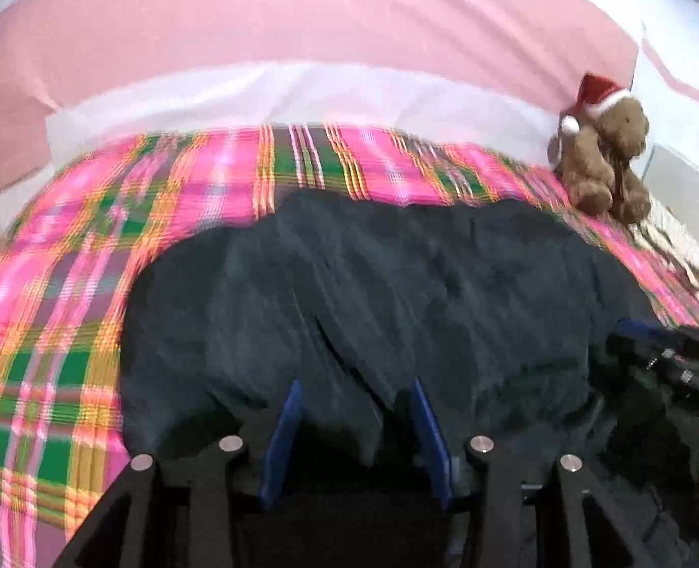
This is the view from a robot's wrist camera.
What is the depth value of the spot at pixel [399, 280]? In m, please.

Looks like 0.164 m.

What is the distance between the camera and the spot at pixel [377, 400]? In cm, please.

Close to 12.2 cm.

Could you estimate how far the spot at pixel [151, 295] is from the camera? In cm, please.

Approximately 16.0 cm.

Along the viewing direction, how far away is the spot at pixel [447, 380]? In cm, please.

Depth: 13.1 cm.

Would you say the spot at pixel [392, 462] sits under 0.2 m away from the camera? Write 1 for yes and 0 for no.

1

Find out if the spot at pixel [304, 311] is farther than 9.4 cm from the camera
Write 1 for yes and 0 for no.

1

